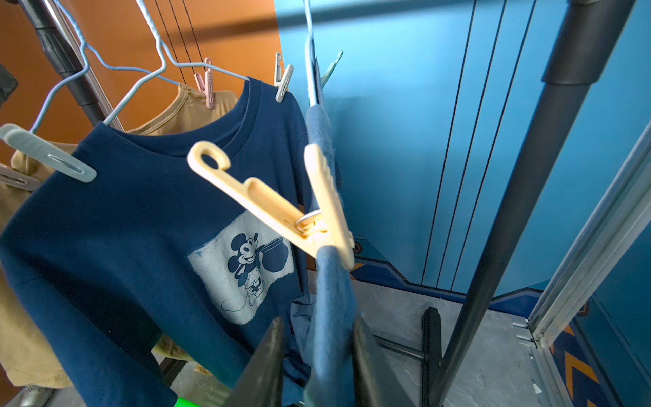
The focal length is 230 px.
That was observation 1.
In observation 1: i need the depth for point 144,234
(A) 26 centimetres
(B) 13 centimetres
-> (A) 26 centimetres
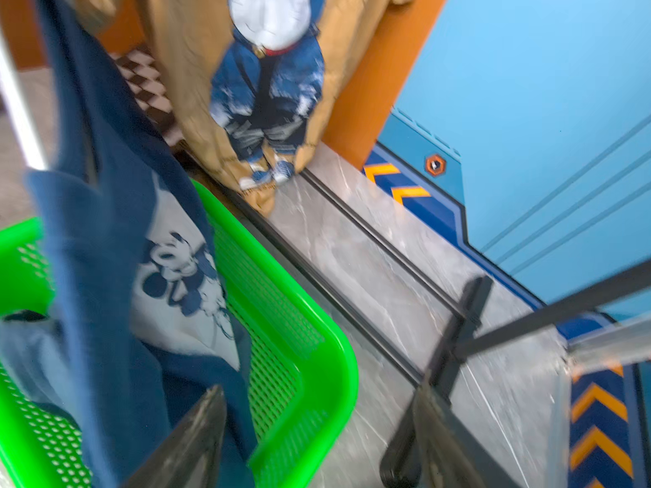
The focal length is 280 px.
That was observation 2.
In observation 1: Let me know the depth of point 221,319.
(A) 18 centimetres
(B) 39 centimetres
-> (B) 39 centimetres
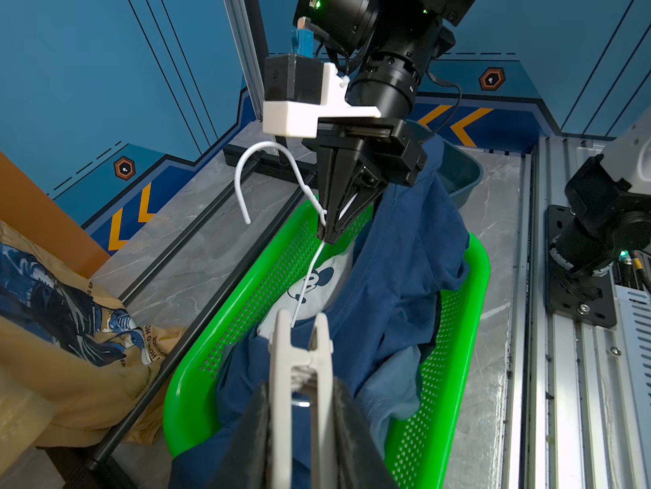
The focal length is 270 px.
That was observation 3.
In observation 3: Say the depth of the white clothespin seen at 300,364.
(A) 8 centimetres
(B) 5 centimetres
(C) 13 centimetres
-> (A) 8 centimetres
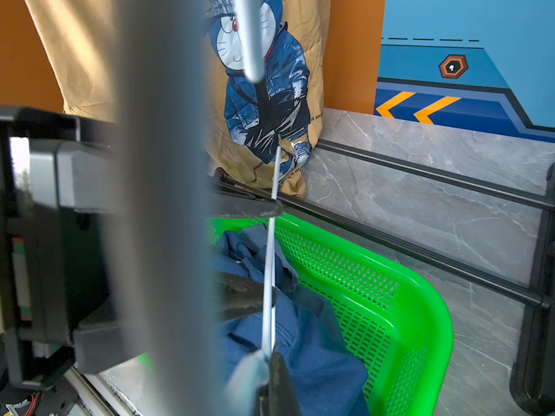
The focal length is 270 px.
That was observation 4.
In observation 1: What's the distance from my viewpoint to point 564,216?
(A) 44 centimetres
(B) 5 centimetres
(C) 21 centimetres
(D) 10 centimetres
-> (A) 44 centimetres
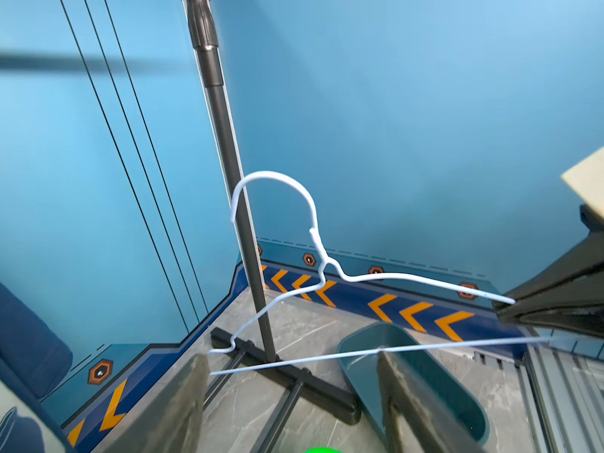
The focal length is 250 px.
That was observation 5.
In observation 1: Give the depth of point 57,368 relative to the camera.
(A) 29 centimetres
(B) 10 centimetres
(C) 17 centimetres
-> (A) 29 centimetres
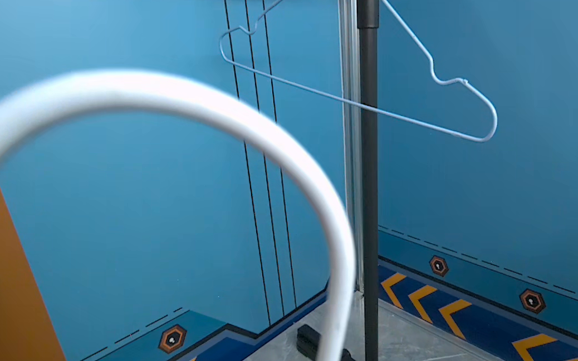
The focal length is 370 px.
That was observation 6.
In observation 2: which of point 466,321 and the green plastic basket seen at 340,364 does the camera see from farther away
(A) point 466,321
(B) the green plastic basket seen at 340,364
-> (A) point 466,321
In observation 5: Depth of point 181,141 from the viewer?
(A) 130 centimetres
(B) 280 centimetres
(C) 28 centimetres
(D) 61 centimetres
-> (D) 61 centimetres
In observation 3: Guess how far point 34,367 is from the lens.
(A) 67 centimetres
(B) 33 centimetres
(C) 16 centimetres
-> (C) 16 centimetres
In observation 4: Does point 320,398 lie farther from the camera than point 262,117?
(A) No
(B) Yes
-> (A) No
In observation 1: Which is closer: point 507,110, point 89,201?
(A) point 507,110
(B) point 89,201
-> (B) point 89,201
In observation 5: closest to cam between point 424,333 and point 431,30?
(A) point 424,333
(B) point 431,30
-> (B) point 431,30
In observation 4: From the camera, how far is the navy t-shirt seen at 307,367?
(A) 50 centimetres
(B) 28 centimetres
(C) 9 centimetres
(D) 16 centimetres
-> (B) 28 centimetres
